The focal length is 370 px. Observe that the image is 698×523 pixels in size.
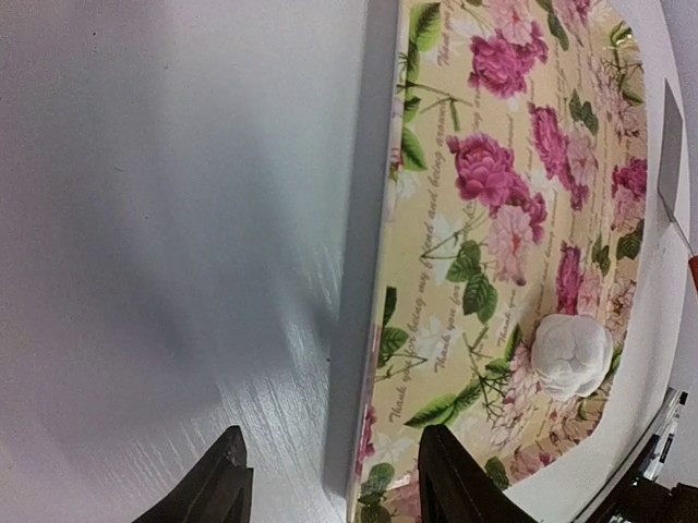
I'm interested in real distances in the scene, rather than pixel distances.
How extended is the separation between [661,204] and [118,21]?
39.9 cm

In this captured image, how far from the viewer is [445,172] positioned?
127mm

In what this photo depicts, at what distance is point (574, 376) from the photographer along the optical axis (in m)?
0.14

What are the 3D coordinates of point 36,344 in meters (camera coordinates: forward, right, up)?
(0.080, -0.087, -0.026)

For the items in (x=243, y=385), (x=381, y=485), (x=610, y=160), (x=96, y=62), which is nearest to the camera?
(x=96, y=62)

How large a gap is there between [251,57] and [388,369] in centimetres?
11.3

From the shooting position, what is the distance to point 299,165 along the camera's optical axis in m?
0.11

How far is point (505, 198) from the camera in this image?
0.464ft

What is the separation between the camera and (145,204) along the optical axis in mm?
90

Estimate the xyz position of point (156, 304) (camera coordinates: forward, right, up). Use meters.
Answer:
(0.095, -0.051, -0.014)

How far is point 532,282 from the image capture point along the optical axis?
0.16 meters

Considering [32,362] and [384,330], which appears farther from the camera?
[384,330]

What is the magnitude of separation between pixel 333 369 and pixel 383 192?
0.06 meters

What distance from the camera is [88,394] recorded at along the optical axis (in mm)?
88

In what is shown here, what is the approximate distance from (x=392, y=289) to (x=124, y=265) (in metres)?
0.08

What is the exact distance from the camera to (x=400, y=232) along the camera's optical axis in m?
0.12

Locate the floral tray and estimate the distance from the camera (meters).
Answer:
[436,250], 0.129 meters

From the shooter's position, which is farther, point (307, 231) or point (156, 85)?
point (307, 231)
